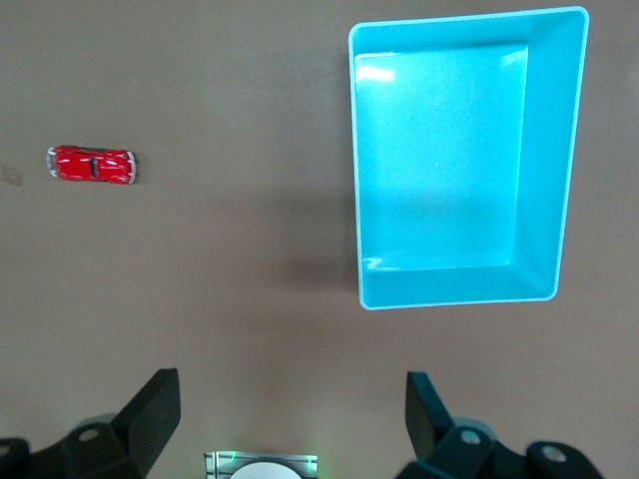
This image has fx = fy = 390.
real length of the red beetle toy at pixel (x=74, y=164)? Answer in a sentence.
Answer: The real-world length of the red beetle toy at pixel (x=74, y=164) comes to approximately 11.0 centimeters.
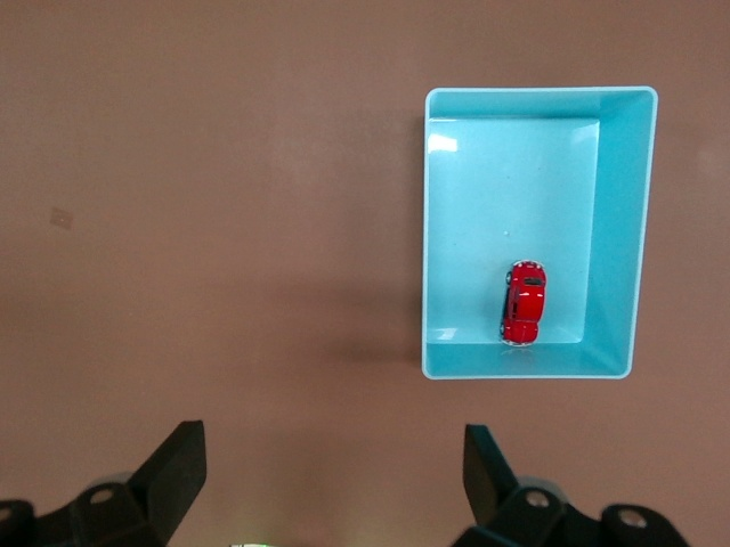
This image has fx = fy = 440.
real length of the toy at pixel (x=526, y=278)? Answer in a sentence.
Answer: The real-world length of the toy at pixel (x=526, y=278) comes to approximately 10.9 centimeters.
